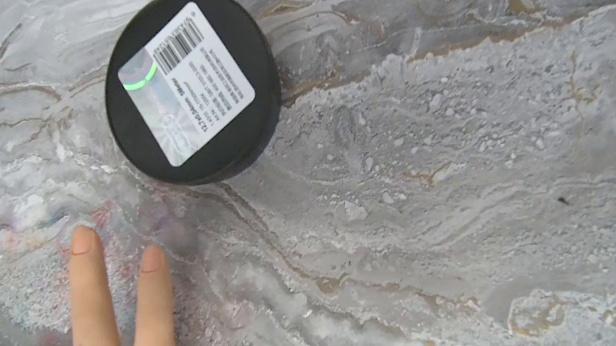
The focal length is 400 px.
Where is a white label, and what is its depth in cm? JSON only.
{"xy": [186, 83], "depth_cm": 18.4}
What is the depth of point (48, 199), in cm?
22.2
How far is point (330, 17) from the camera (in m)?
0.19
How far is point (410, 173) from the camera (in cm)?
18.2
